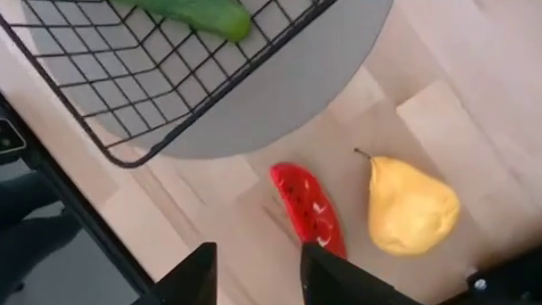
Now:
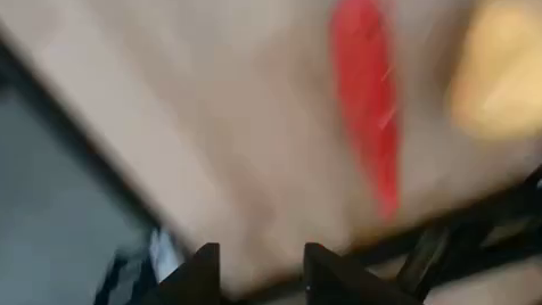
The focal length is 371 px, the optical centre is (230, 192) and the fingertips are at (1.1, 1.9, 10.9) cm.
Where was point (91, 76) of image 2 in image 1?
[132, 220]
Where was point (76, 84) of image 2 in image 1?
[123, 225]
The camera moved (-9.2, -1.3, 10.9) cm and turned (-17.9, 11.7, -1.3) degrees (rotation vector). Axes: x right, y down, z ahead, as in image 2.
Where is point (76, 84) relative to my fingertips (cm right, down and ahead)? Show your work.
Match in image 1: (123, 225)
Lens distortion: small
Corrected for the turn = (123, 225) rotated by (17.9, -11.7, 1.3) degrees = (31, 101)
Disparity in x = 31 - 76 = -45 px
Pixels from centre = 31 - 230 = -199 px
Depth = (focal length * move right - pixels from centre * move ahead) / disparity = (371 * (-9.2) - (-199) * 10.9) / (-45) = (-3413.2 - (-2169.1)) / (-45) = -1244.1 / (-45) = 27.6 cm
Right of the camera = (x - centre x) * depth / focal length = (76 - 230) * 27.6 / 371 = -11.5 cm
Down from the camera = (y - centre y) * depth / focal length = (84 - 192) * 27.6 / 371 = -8.0 cm
From the fingertips = (right, down, depth) - fingertips = (-11.5, -8.0, 27.6) - (1.1, 1.9, 10.9) = (-12.6, -9.9, 16.7) cm
Between the fingers? no
